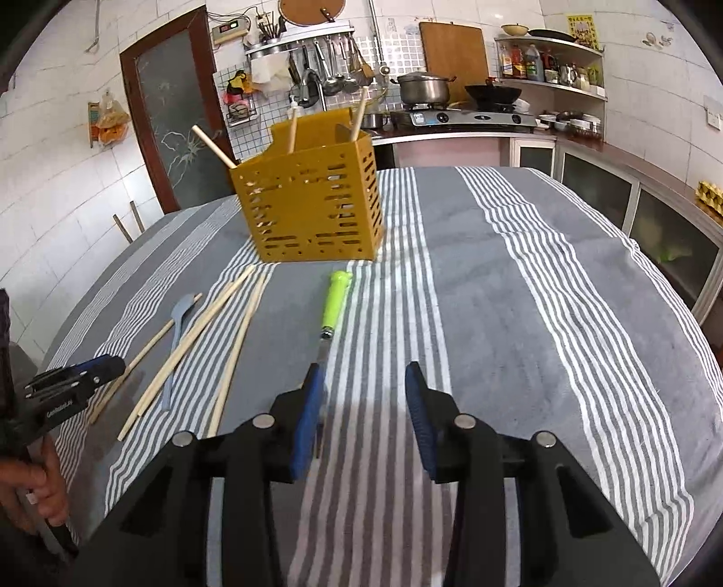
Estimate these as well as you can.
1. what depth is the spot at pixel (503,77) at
118.4 centimetres.
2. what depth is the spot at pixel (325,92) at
113.4 centimetres.
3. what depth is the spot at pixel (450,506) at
11.1 centimetres.
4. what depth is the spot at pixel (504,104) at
101.6 centimetres.
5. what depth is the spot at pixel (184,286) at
32.4 centimetres.
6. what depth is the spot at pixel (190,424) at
16.9 centimetres.
